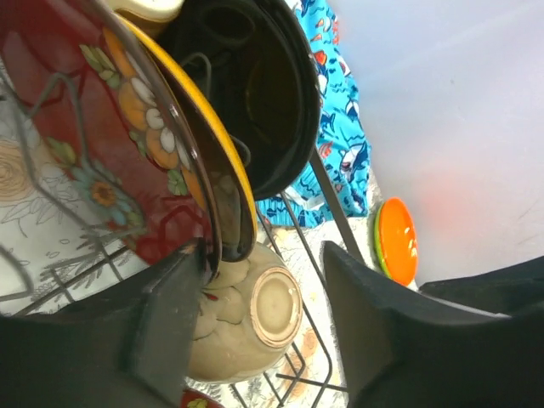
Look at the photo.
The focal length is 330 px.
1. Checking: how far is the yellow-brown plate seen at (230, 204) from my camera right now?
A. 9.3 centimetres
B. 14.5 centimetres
B.
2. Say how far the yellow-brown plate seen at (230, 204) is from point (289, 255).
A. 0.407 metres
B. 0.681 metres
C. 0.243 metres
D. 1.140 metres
C.
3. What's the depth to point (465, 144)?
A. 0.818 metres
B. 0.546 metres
B.
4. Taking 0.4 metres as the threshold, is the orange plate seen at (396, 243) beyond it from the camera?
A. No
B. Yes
B.
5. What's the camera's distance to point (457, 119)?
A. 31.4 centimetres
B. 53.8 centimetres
B.
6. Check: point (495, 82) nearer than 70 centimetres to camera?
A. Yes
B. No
A.
